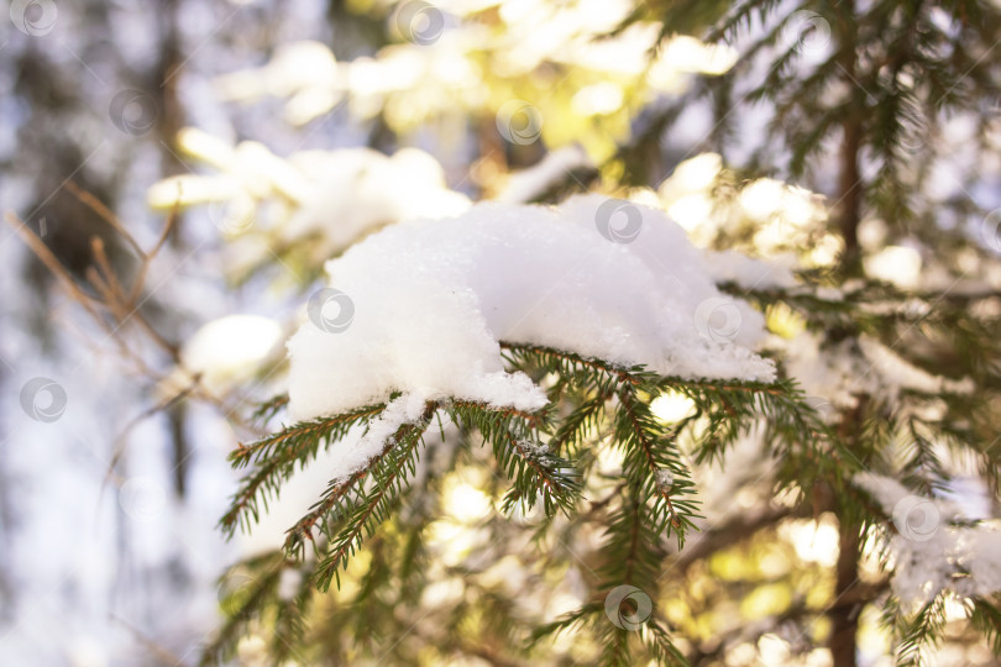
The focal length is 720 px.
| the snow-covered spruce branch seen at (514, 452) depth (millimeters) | 358 |
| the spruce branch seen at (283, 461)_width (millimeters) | 41 |
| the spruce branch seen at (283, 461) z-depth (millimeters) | 401 |
